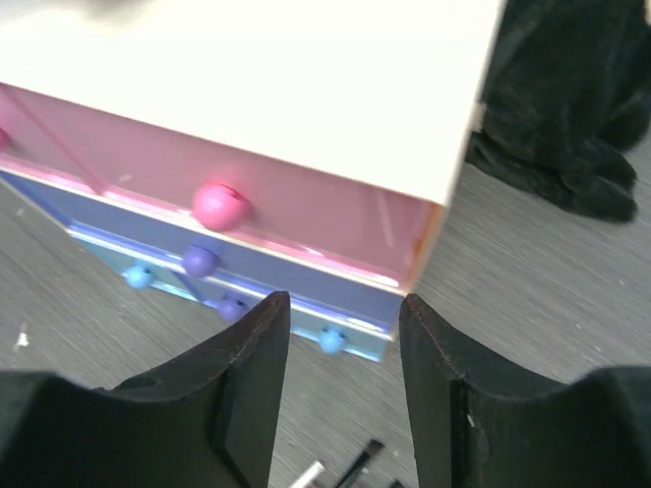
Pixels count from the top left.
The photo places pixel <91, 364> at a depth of 34 centimetres.
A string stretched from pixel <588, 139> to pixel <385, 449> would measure 29 centimetres.
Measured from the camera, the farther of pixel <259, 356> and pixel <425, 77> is pixel <425, 77>.
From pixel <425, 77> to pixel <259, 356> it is 10 centimetres.
